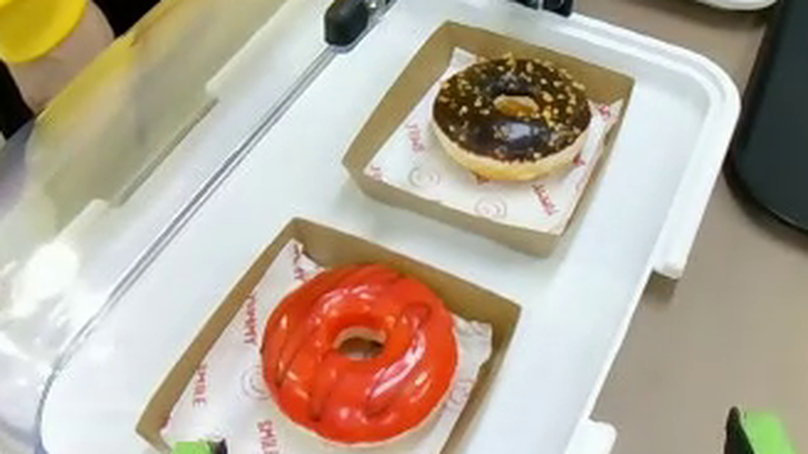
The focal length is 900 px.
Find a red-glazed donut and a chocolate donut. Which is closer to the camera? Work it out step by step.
Red-glazed donut: pixel (342, 398), depth ≈ 38.9 cm
Chocolate donut: pixel (512, 117), depth ≈ 51.0 cm
Depths: 38.9 < 51.0
Closer to the camera: red-glazed donut
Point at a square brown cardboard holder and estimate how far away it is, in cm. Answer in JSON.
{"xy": [604, 85], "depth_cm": 55.2}
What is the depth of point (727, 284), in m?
0.477
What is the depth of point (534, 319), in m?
0.458
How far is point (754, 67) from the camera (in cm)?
59.3
